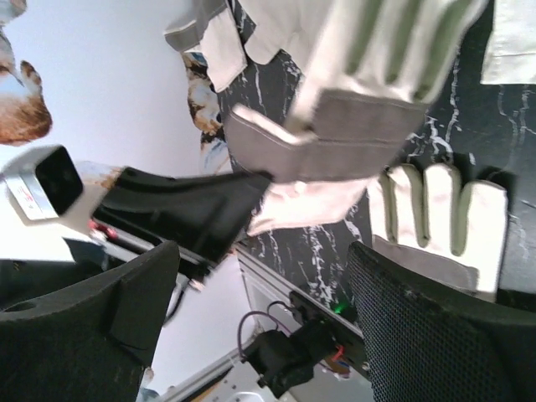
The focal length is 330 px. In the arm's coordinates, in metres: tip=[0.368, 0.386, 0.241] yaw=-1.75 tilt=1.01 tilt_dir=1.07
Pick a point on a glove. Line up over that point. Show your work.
Glove: at (438, 228)
Spot straight below the gripper: (501, 143)
Offset right in the picture ~ -0.019 m
Offset up in the picture ~ -0.094 m
Picture right, in the arm's axes = (cos(yaw), sin(yaw)) = (cos(-1.75), sin(-1.75)) = (-0.178, -0.984)
Picture up, in the arm's axes = (-sin(yaw), cos(yaw)) = (0.984, -0.178)
Move = offset right * picture right + offset up * picture up = -0.019 * (-0.178, -0.984) + (-0.094) * (0.984, -0.178) = (-0.089, 0.035) m
Goal = tip + move = (0.368, 0.386) + (-0.089, 0.035) = (0.279, 0.421) m
Length of the move = sqrt((-0.089)**2 + 0.035**2) = 0.096 m
Lined up to begin with (within 0.02 m)? 0.096 >= 0.02, so no
